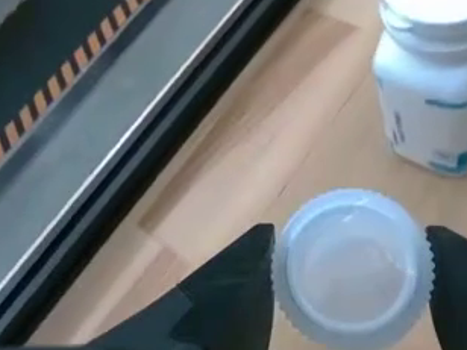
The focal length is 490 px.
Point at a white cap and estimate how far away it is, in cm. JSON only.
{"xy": [354, 259], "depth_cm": 9.9}
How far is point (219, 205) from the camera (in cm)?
27.3
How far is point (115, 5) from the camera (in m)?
1.727
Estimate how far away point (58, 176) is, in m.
1.467
